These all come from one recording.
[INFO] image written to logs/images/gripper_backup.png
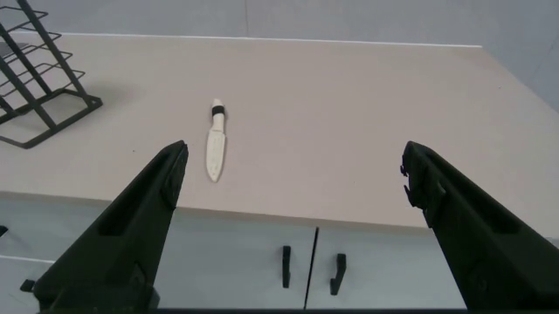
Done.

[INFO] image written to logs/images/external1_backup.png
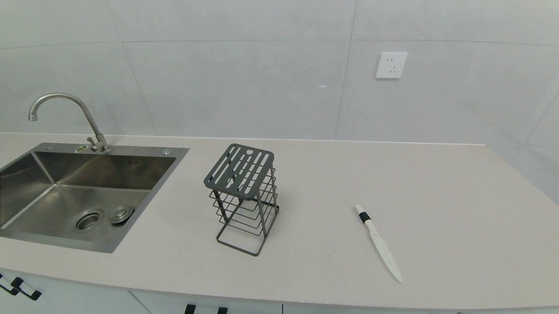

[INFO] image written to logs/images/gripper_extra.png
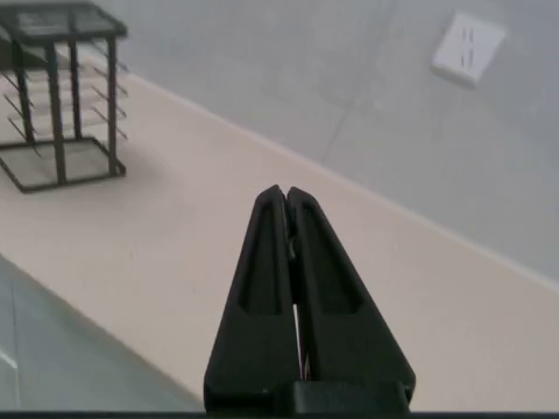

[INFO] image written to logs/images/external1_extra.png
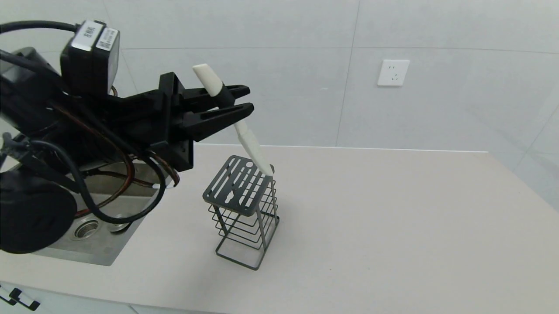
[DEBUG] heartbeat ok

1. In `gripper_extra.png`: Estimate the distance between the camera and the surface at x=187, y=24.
802 mm.
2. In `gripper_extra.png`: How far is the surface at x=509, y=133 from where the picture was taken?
682 mm.
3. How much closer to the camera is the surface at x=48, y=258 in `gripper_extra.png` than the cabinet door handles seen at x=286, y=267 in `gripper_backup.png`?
88 mm.
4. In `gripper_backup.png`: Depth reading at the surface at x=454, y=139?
443 mm.
